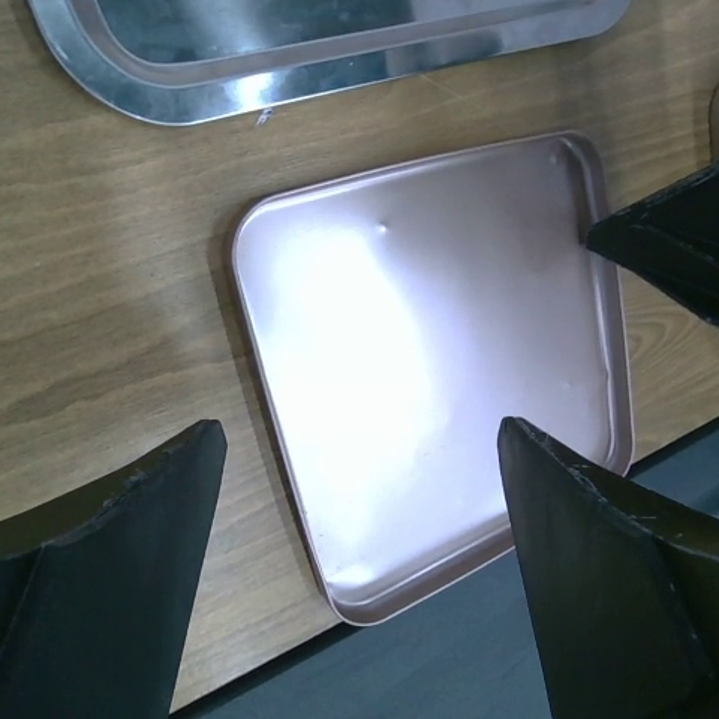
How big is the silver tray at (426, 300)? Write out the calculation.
Actual size ~ 19.4 cm
Opposite edges: (403, 165), (500, 555)
Size in the image = sqrt((500 - 403)**2 + (555 - 165)**2) = 402 px
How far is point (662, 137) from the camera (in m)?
0.311
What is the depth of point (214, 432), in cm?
14.7
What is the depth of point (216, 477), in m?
0.147
